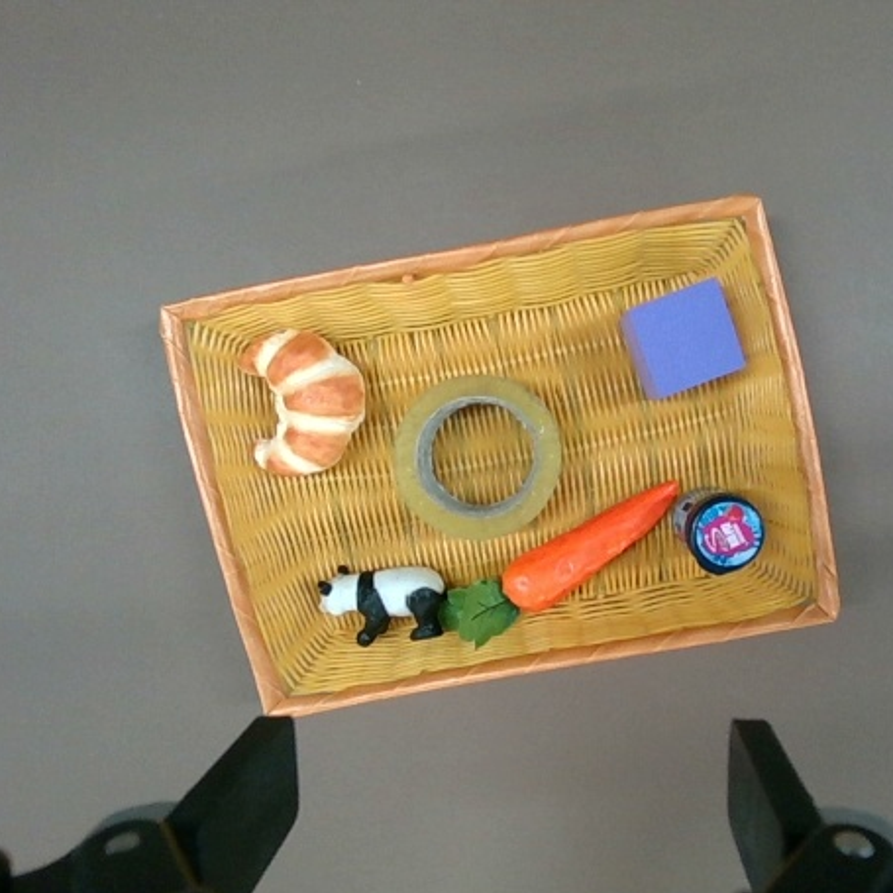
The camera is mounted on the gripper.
Question: To push the block at (682, 338) toward the croissant, which side of the block at (682, 338) does my hand go on, right or left, from the camera's view?
a: left
b: right
Answer: b: right

Question: To put a marker next to the croissant on the side nearest the block at (682, 338), should it go on the right or left of the croissant in the photo?
a: right
b: left
Answer: a: right

Question: Viewed upside down, would the tape look lower in the photo than the croissant?
a: yes
b: no
Answer: b: no

